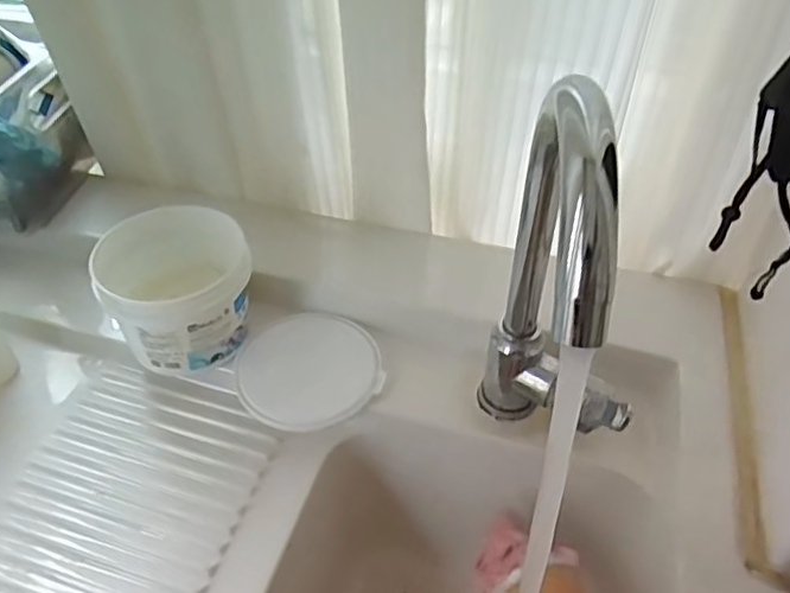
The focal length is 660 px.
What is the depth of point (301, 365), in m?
0.58
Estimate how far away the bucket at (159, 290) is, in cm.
57.9
